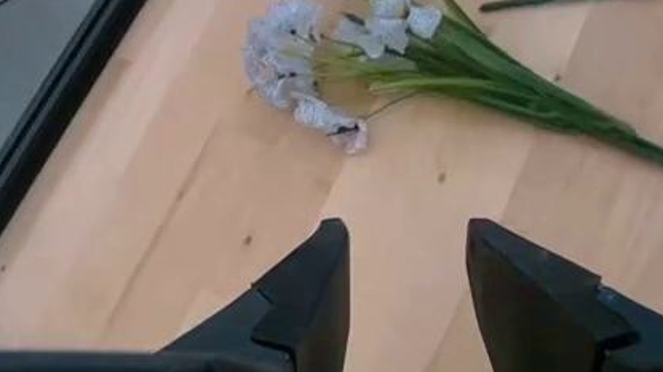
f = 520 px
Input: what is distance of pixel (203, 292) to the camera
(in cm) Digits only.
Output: 31.7
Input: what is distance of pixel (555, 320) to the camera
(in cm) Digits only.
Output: 6.6
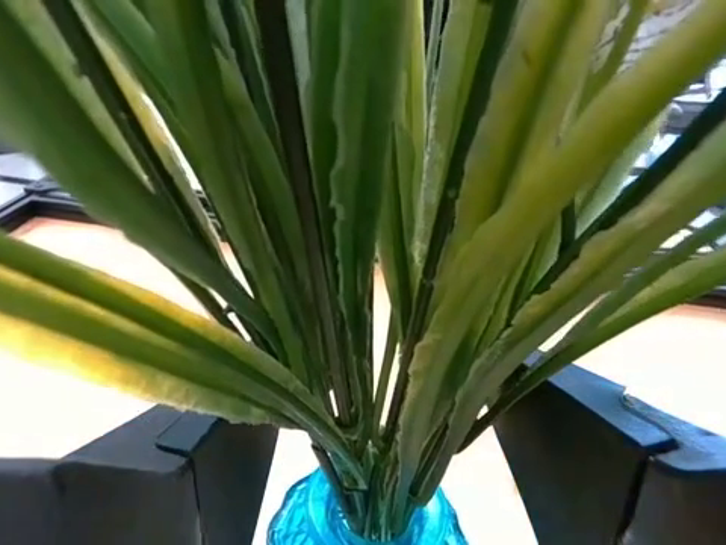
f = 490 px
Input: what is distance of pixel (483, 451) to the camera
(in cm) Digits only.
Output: 30.1
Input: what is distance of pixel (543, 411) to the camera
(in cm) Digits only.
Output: 8.1
